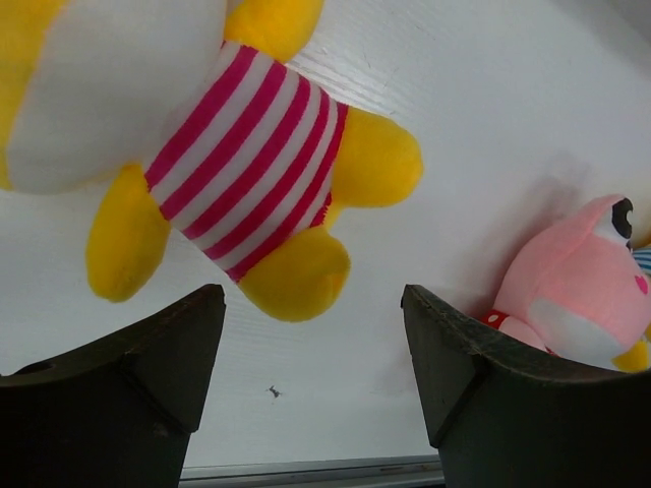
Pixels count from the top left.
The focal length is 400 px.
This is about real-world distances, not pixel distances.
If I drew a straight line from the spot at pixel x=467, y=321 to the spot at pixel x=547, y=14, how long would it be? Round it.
0.23 meters
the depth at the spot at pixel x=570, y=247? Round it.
0.26 meters
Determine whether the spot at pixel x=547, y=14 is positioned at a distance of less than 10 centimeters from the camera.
nope
